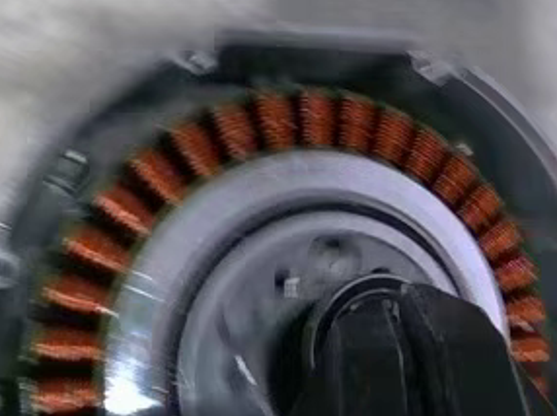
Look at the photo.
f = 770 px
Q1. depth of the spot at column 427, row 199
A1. 11.0 cm

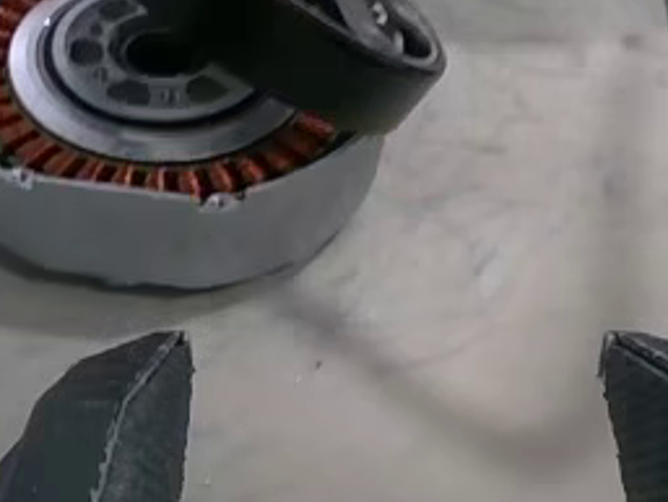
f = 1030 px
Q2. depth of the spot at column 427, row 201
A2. 21.3 cm

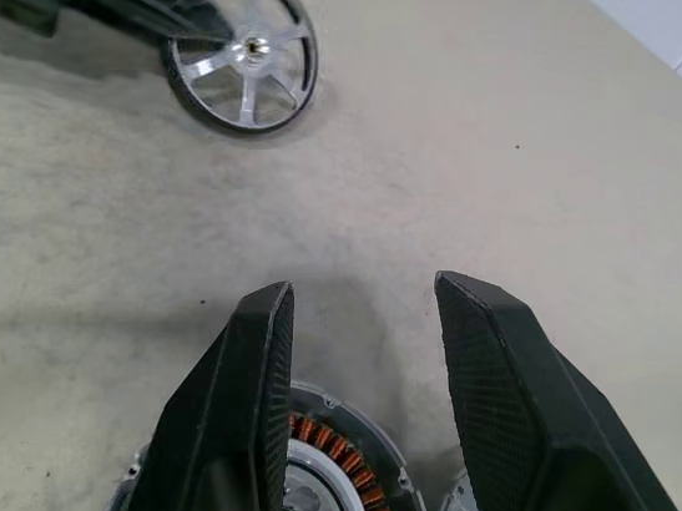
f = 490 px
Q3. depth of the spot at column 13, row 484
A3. 14.4 cm

